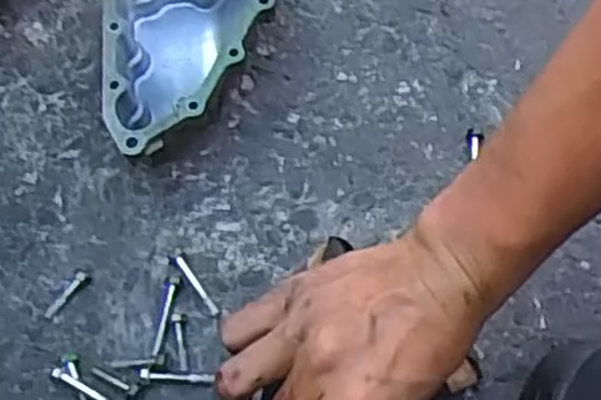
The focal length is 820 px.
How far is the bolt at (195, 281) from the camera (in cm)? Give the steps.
Edge pixels: (173, 254), (219, 316)
True size ≈ 4.9 cm
Apparent size = √((219 - 173)² + (316 - 254)²) = 77 px
Distance from the camera = focal length × true size / apparent size = 820 × 4.9 / 77 = 52.2 cm
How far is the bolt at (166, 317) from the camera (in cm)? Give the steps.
Edge pixels: (176, 275), (153, 357)
True size ≈ 5.4 cm
Apparent size = √((176 - 153)² + (357 - 275)²) = 85 px
Distance from the camera = focal length × true size / apparent size = 820 × 5.4 / 85 = 52.1 cm
